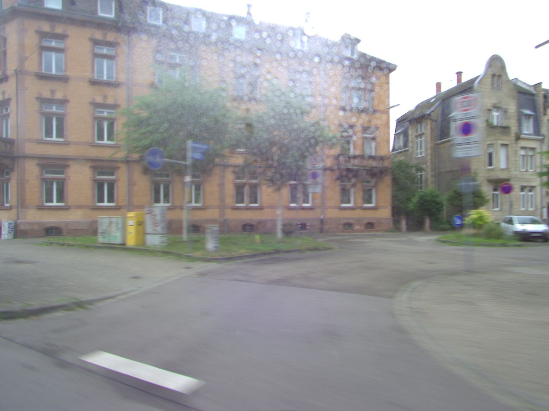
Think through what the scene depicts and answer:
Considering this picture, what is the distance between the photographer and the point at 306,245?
1377 centimetres

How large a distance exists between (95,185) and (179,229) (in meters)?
5.60

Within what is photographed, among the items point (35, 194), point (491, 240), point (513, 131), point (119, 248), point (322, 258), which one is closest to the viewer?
point (322, 258)

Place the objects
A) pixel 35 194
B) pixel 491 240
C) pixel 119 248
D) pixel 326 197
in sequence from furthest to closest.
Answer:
pixel 326 197
pixel 35 194
pixel 491 240
pixel 119 248

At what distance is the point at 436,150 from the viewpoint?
3422 centimetres

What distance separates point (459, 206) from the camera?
97.1 ft

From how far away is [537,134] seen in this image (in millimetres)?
31704

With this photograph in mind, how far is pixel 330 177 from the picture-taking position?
25364mm

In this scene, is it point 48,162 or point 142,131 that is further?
point 48,162

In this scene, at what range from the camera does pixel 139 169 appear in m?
21.6

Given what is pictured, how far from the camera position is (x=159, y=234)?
12239 mm

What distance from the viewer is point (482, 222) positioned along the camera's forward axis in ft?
60.2

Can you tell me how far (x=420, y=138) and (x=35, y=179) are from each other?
34.2 m

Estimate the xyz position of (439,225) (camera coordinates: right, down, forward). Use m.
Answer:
(14.07, 1.62, 28.21)

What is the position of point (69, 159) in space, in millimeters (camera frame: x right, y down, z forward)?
(-12203, -2654, 20654)

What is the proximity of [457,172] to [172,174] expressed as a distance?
85.2 feet

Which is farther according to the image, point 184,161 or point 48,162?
point 48,162

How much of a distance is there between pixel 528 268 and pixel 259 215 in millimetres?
16864

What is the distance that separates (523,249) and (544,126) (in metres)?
24.6

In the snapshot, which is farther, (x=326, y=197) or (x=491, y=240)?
(x=326, y=197)

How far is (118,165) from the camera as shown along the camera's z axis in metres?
21.4

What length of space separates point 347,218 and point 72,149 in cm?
1882

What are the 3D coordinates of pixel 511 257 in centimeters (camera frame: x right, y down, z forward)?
(912, 192, 1260)
